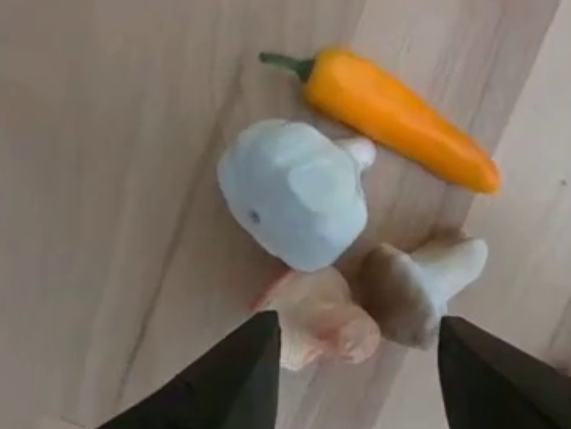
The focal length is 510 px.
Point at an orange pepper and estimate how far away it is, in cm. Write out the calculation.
Location: (351, 89)
Edge pixels: (292, 57), (497, 169)
Size in the image = √((497 − 292)² + (169 − 57)²) = 234 px
Actual size ≈ 6.0 cm
Depth = focal length × actual size ÷ size in the image = 510 × 6.0 ÷ 234 = 13.1 cm
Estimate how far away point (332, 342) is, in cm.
11.9
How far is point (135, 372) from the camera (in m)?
0.148
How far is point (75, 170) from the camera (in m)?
0.138
